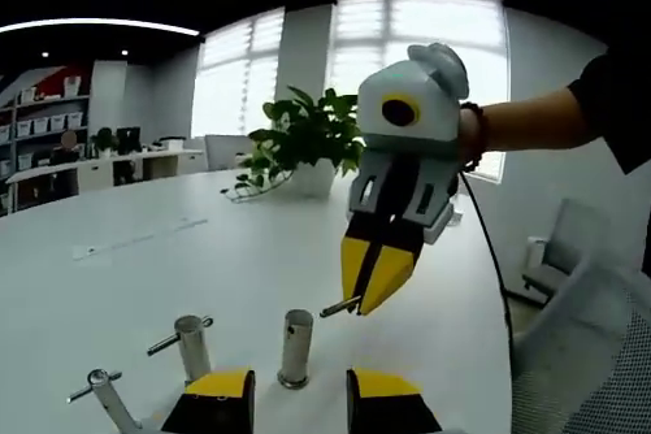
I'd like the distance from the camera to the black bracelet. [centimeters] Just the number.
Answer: 20.8
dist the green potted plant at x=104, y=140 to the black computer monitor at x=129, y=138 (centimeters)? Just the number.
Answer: 52.6
